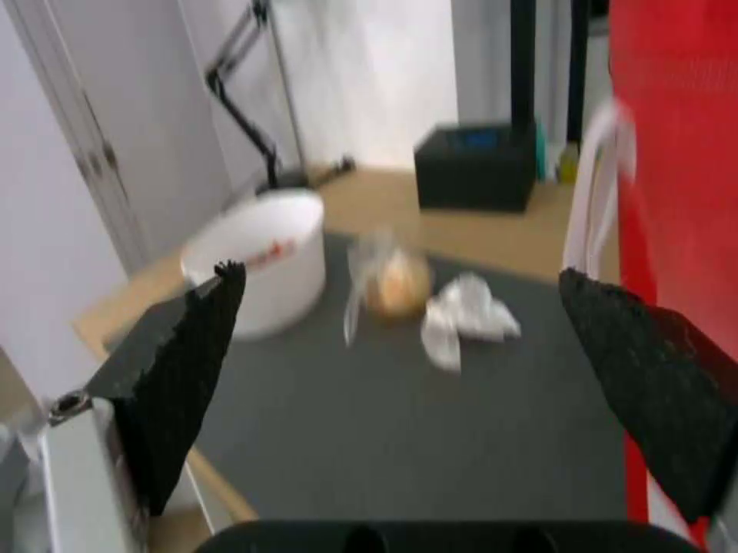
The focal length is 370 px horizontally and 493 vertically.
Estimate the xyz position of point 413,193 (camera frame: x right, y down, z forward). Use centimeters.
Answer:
(9.5, -14.3, 83.4)

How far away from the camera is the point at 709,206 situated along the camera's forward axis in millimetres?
129

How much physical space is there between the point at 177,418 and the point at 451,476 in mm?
308

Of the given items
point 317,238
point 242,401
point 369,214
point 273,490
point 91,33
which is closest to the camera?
point 273,490

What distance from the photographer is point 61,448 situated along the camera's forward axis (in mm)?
61

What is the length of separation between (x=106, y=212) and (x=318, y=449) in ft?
3.218

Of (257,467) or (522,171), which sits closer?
(257,467)

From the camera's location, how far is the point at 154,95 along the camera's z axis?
116.1 centimetres

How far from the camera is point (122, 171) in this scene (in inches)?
41.93

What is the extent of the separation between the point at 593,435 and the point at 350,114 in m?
0.842

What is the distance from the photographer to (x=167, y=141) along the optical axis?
1197mm

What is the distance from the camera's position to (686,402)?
0.074 m

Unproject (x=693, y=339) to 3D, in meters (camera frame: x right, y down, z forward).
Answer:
(0.072, 0.010, 0.082)

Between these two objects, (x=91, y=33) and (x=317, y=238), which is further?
(x=91, y=33)

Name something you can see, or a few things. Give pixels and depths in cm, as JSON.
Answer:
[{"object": "bun", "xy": [397, 285], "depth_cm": 50.7}]

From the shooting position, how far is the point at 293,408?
441mm

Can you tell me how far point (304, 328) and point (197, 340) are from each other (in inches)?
18.29

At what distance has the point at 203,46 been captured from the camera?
4.092 feet
